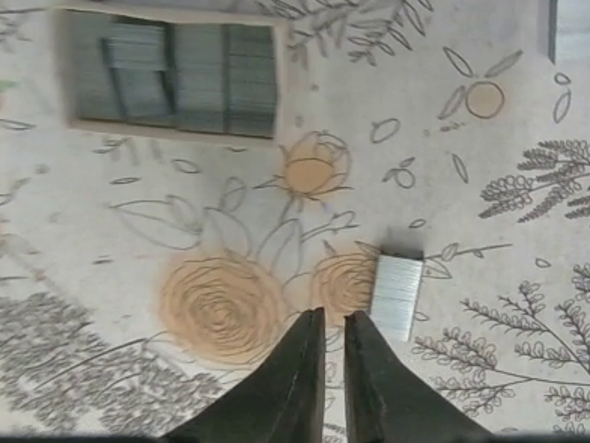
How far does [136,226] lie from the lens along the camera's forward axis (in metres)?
0.19

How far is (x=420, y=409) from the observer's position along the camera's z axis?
0.09 metres

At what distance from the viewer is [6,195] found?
0.20m

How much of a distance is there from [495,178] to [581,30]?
4.1 centimetres

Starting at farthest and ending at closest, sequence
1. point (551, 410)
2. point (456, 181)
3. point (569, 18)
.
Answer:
point (551, 410), point (456, 181), point (569, 18)

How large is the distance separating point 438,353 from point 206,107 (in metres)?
0.10

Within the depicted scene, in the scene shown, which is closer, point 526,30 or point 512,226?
point 526,30

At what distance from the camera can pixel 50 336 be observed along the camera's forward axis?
215mm

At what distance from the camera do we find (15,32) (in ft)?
0.57

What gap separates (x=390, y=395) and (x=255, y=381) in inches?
0.84

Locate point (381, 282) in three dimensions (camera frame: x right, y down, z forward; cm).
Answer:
(2.5, 1.7, 18.3)

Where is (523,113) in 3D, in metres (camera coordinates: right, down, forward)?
(0.056, -0.027, 0.158)

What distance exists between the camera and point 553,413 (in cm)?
19.5

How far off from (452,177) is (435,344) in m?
0.05

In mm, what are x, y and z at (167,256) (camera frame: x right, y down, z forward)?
(-37, 11, 194)

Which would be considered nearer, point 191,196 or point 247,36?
point 247,36

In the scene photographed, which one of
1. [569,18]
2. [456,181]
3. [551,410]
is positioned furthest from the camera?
[551,410]

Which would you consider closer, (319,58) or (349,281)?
(319,58)

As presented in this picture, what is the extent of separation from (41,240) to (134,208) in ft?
0.11

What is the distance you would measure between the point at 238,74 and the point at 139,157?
41 millimetres

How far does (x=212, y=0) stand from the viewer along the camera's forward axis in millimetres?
160

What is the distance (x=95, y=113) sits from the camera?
17.0 cm

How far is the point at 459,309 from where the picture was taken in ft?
0.61
